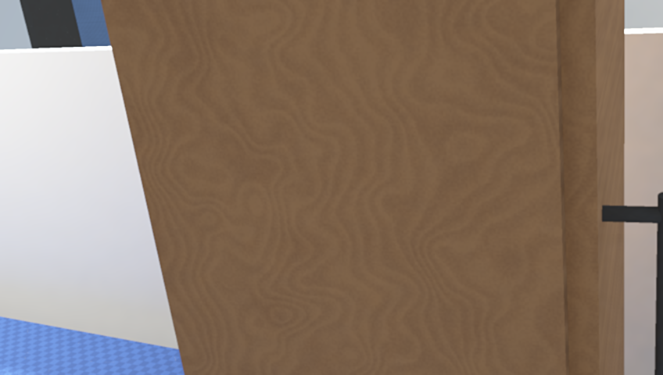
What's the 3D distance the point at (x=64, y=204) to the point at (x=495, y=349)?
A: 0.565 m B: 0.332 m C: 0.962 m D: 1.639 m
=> C
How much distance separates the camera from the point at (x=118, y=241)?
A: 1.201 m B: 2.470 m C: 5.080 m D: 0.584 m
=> A
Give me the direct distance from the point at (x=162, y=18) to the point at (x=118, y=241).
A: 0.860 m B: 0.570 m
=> A
